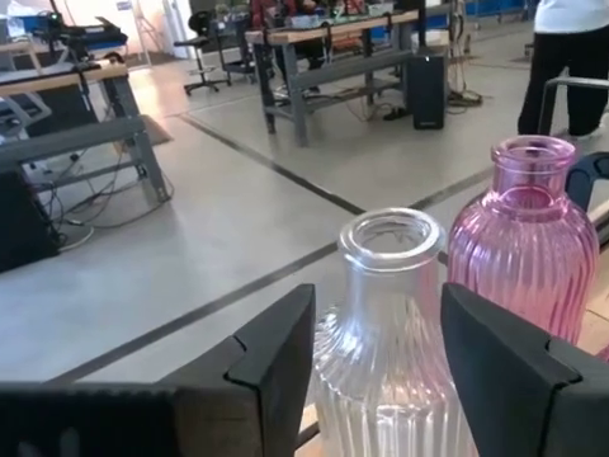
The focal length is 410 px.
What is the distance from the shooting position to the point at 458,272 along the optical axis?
172mm

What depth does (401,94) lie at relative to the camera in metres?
3.933

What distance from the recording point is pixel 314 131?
3.731m

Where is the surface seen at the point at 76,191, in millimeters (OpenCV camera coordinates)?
(-1675, -277, 3216)

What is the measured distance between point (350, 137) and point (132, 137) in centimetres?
165.0

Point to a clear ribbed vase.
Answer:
(381, 331)

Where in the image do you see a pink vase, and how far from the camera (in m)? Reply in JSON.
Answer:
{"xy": [524, 241], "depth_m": 0.153}

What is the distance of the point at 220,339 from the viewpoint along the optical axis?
1.622m

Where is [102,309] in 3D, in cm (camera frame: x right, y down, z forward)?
(-89.7, 36.0, 192.4)

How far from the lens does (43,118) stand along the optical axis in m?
2.679

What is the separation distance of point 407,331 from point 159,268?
2.183 m

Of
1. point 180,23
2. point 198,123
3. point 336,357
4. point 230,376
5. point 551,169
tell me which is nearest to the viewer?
point 230,376

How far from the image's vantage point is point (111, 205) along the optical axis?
295.4 centimetres

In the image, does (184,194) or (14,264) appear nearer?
(14,264)

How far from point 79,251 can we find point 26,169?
67.9 centimetres

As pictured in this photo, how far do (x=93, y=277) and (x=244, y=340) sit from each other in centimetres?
236.0

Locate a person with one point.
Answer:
(572,64)

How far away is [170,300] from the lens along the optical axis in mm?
1896

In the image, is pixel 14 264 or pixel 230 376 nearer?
pixel 230 376

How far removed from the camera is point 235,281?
1.940 metres
